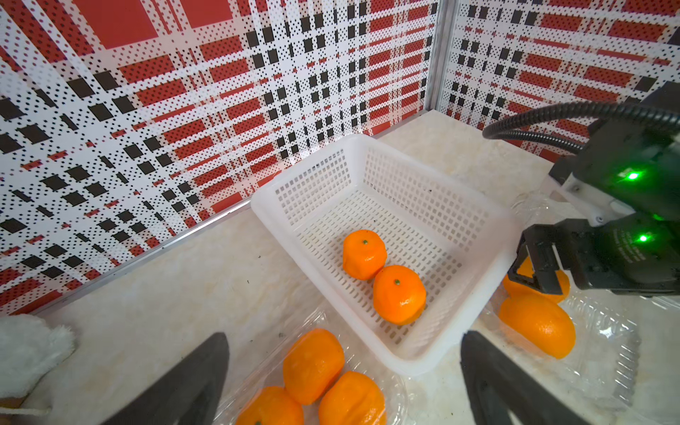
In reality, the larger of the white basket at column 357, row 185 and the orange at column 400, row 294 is the white basket.
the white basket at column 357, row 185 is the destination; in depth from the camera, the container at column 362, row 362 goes farther
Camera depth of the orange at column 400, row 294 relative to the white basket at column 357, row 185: closer.
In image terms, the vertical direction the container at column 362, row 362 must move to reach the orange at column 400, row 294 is up.
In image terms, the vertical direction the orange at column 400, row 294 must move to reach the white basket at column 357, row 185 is up.
